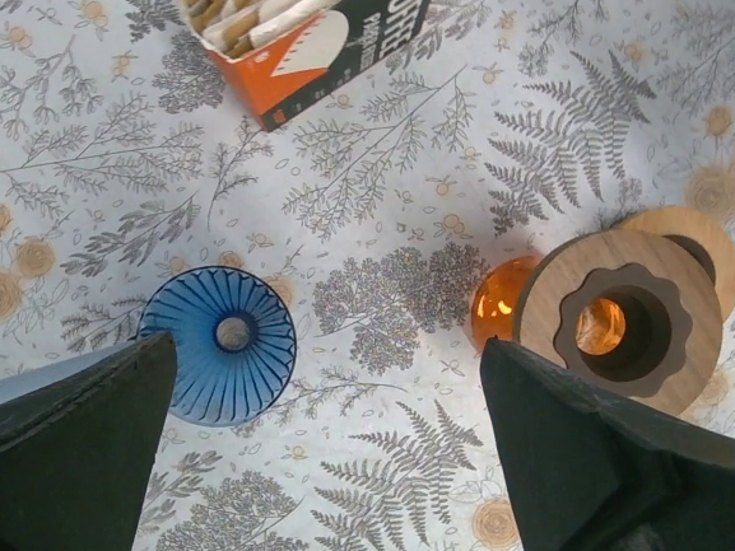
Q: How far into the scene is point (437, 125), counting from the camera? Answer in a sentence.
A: Along the camera's viewing axis, point (437, 125) is 0.406 meters out.
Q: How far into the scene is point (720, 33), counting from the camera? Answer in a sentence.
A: Along the camera's viewing axis, point (720, 33) is 0.419 meters out.
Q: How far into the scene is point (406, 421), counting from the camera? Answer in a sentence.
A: Along the camera's viewing axis, point (406, 421) is 0.407 meters out.
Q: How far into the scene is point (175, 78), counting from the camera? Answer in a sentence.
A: Along the camera's viewing axis, point (175, 78) is 0.392 meters out.
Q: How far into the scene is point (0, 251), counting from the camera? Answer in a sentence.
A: Along the camera's viewing axis, point (0, 251) is 0.385 meters out.
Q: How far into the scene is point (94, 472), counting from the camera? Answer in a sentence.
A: Along the camera's viewing axis, point (94, 472) is 0.098 meters out.
